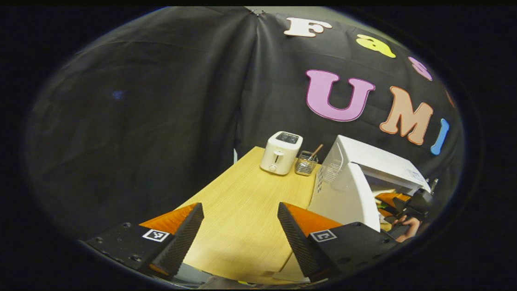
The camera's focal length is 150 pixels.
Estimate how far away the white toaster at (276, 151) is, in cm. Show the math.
Real size ~ 12.4 cm
Endpoints: (265, 147), (295, 158)
Size in the image = sqrt((295 - 265)**2 + (158 - 147)**2) = 32 px
Distance = focal length * real size / size in the image = 150 * 12.4 / 32 = 58.1 cm
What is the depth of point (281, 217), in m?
0.129
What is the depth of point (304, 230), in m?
0.083
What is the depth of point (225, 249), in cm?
27.8
